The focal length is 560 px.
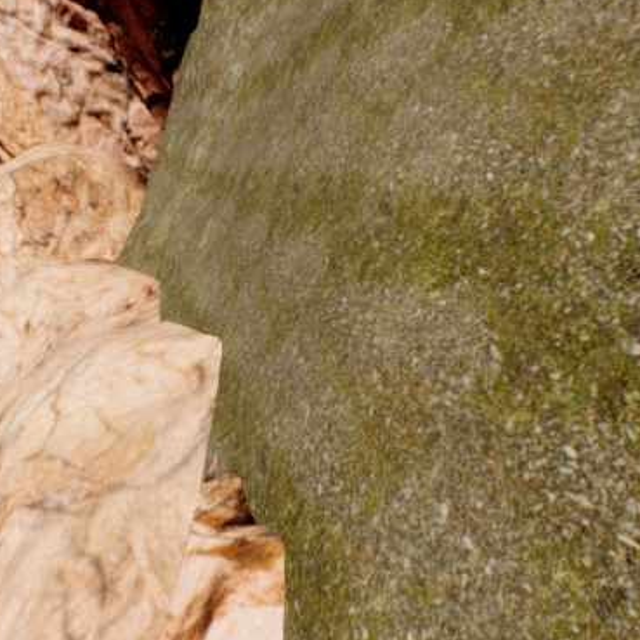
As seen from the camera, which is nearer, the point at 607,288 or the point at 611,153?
the point at 607,288

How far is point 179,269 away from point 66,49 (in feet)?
158

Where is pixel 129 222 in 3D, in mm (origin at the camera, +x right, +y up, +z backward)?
(-9781, 4970, -27093)

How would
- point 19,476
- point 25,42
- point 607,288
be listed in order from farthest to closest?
point 25,42 > point 19,476 > point 607,288

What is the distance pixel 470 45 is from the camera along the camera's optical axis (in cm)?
594

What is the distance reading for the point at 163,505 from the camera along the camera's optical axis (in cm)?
780

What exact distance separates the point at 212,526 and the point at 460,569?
3.15 metres

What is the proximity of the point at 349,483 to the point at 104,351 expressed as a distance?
7.76 m

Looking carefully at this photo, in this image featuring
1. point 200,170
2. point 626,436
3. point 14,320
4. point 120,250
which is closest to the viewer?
point 626,436

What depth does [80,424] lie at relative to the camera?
935cm

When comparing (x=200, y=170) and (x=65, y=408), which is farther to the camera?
(x=200, y=170)

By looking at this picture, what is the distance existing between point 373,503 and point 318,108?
6794mm

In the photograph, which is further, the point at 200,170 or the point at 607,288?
the point at 200,170

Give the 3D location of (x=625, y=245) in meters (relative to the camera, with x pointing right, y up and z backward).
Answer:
(1.85, 0.47, -3.60)

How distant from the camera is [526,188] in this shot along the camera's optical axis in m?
4.45

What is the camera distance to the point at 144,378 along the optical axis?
31.3 feet

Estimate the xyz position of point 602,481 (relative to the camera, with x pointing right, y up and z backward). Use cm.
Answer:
(148, -84, -318)

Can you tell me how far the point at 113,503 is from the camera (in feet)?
26.4

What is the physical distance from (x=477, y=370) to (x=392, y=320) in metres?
1.17

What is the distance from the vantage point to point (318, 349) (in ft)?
19.9

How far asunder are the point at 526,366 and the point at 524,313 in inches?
15.8

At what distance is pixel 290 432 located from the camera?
235 inches

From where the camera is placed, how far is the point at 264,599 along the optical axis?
5.03 metres
